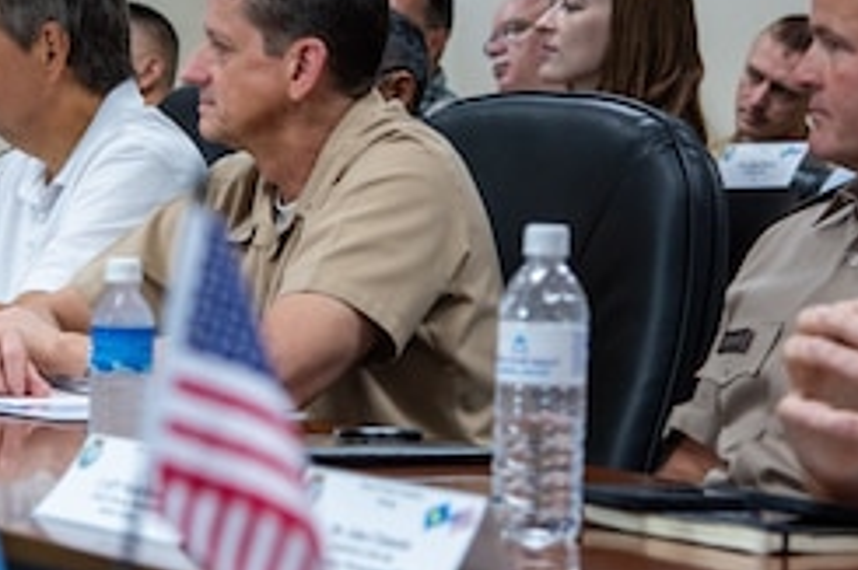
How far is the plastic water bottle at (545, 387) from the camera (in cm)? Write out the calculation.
Opposite edges: (545, 223), (535, 548)
Actual span ≈ 22.0 cm
Span in pixels = sqrt((545 - 535)^2 + (548 - 223)^2) = 325 px
Focal length ≈ 2490 px
Depth = focal length * actual span / span in pixels = 2490 * 22.0 / 325 = 168.6 cm
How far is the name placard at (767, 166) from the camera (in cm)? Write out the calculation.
Opposite edges: (718, 158), (806, 156)
Actual span ≈ 13.9 cm
Span in pixels = sqrt((806 - 718)^2 + (158 - 156)^2) = 88 px
Depth = focal length * actual span / span in pixels = 2490 * 13.9 / 88 = 393.3 cm
